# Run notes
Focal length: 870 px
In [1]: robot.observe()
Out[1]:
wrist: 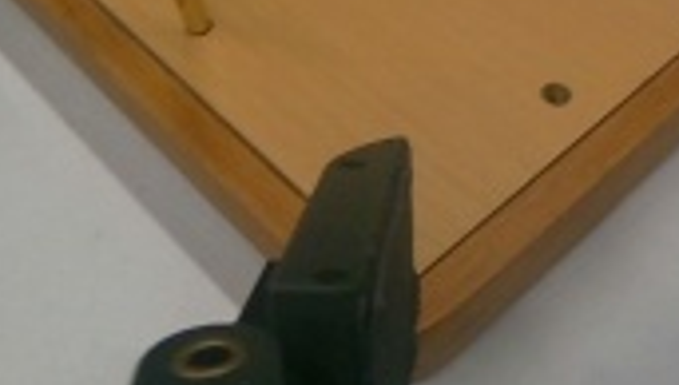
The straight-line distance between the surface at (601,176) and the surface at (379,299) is 10.1 centimetres.
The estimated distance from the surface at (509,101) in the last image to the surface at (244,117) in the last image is 5.5 centimetres.
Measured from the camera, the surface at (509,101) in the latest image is 17.8 centimetres away.
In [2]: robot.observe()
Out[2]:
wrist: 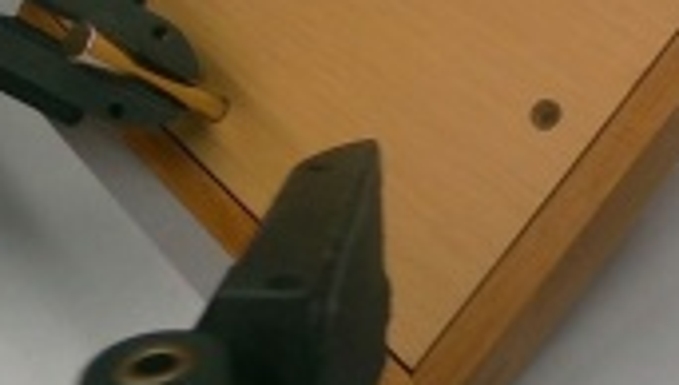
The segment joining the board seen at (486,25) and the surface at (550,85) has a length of 2.0 centimetres.
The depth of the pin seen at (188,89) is 18.9 centimetres.
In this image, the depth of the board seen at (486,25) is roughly 16.8 centimetres.
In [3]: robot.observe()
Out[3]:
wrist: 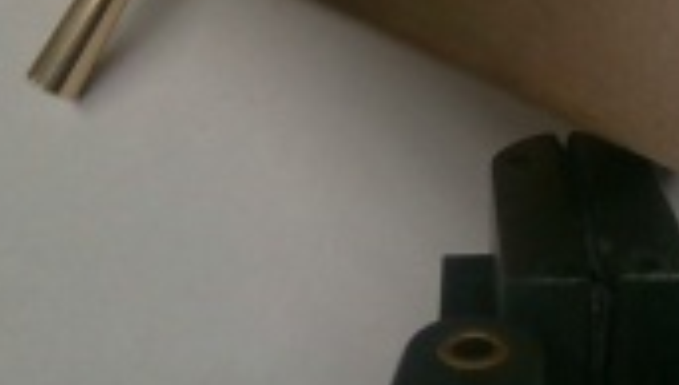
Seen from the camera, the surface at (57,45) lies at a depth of 14.8 centimetres.
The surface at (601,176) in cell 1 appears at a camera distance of 16.8 centimetres.
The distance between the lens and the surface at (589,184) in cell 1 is 16.6 centimetres.
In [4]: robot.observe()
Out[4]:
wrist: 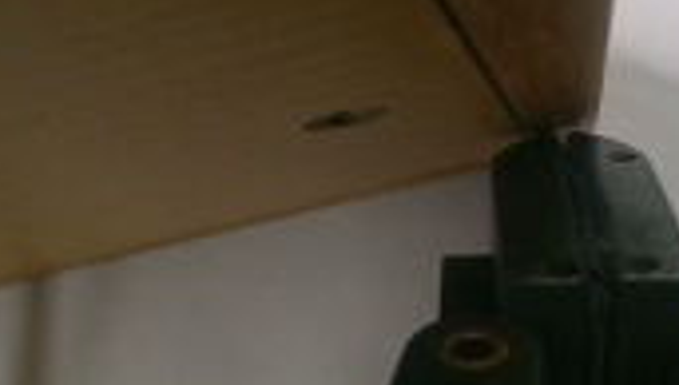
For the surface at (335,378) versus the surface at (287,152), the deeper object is the surface at (335,378).
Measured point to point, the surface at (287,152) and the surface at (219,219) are 4.5 centimetres apart.
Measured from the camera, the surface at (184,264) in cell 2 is 21.0 centimetres away.
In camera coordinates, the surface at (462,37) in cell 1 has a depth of 18.9 centimetres.
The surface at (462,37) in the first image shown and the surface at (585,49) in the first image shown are 2.7 centimetres apart.
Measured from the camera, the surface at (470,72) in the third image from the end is 16.7 centimetres away.
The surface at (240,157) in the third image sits 13.5 centimetres from the camera.
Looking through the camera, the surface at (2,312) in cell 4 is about 12.8 centimetres away.
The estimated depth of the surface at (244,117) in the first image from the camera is 18.3 centimetres.
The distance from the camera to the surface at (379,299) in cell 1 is 7.9 centimetres.
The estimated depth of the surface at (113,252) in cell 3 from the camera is 13.4 centimetres.
